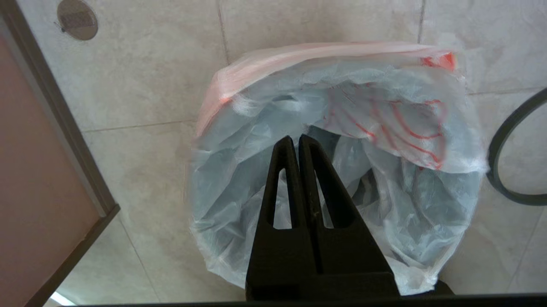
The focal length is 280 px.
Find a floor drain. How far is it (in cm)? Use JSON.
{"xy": [77, 19], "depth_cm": 43.4}
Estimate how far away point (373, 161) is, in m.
0.310
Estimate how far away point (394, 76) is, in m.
0.193
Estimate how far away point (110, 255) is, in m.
0.678
